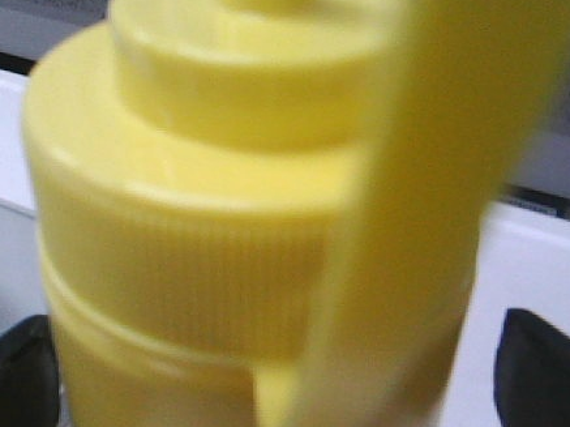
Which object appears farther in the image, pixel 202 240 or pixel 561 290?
pixel 561 290

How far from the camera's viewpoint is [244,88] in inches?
2.48

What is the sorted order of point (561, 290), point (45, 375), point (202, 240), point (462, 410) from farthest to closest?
1. point (561, 290)
2. point (462, 410)
3. point (45, 375)
4. point (202, 240)

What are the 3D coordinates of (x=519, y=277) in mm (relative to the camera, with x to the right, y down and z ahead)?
(110, 30, 306)

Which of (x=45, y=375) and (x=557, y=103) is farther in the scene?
(x=557, y=103)

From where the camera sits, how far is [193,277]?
63 mm

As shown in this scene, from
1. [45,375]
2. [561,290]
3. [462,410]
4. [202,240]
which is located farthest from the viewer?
[561,290]

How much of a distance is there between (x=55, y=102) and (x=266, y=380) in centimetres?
3.9

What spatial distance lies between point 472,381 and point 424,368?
17.7cm

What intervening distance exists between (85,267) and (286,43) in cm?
3.2

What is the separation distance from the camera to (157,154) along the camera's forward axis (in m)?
0.065

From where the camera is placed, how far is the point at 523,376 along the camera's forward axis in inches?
4.18

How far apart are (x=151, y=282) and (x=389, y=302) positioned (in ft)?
0.077

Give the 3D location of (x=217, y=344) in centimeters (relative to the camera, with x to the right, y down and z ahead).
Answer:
(-0.7, 1.3, 6.7)

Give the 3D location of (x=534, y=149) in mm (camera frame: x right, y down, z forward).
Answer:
(132, -34, 344)

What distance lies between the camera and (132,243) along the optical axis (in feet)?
0.207

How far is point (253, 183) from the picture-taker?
6.1 cm

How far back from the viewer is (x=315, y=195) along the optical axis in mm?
60

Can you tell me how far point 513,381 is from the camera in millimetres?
110

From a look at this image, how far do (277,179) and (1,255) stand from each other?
0.214 metres

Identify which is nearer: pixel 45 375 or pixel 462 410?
pixel 45 375

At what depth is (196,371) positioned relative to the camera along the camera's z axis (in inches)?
2.73
